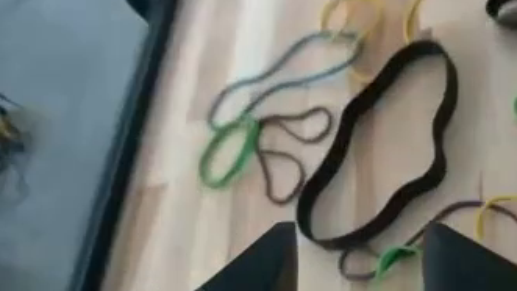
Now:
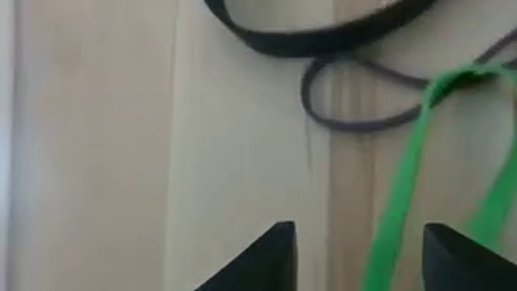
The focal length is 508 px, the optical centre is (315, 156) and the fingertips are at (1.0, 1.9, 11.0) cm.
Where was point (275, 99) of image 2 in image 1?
[329, 269]
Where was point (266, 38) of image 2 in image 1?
[326, 241]
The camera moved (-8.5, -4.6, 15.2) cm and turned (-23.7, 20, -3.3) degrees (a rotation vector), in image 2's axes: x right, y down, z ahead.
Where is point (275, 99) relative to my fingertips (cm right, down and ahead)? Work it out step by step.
In image 1: (329, 269)
Lens distortion: small
Without the rotation = (329, 269) rotated by (23.7, -20, 3.3) degrees = (143, 49)
Shift in x = 143 - 275 = -132 px
Pixels from centre = 143 - 315 = -172 px
Depth = (focal length * move right - pixels from centre * move ahead) / shift = (508 * (-8.5) - (-172) * 15.2) / (-132) = (-4318 - (-2614.4)) / (-132) = -1703.6 / (-132) = 12.9 cm
Right of the camera = (x - centre x) * depth / focal length = (275 - 315) * 12.9 / 508 = -1.0 cm
Down from the camera = (y - centre y) * depth / focal length = (99 - 156) * 12.9 / 508 = -1.4 cm
Offset = (right, down, depth) - fingertips = (-1.0, -1.4, 12.9) - (1.0, 1.9, 11.0) = (-2.0, -3.3, 1.9) cm
Between the fingers? no
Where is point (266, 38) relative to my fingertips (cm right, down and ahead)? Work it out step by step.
In image 1: (326, 241)
Lens distortion: small
Without the rotation = (326, 241) rotated by (23.7, -20, 3.3) degrees = (139, 19)
Shift in x = 139 - 266 = -127 px
Pixels from centre = 139 - 315 = -176 px
Depth = (focal length * move right - pixels from centre * move ahead) / shift = (508 * (-8.5) - (-176) * 15.2) / (-127) = (-4318 - (-2675.2)) / (-127) = -1642.8 / (-127) = 12.9 cm
Right of the camera = (x - centre x) * depth / focal length = (266 - 315) * 12.9 / 508 = -1.2 cm
Down from the camera = (y - centre y) * depth / focal length = (38 - 156) * 12.9 / 508 = -3.0 cm
Offset = (right, down, depth) - fingertips = (-1.2, -3.0, 12.9) - (1.0, 1.9, 11.0) = (-2.2, -4.9, 1.9) cm
Between the fingers? no
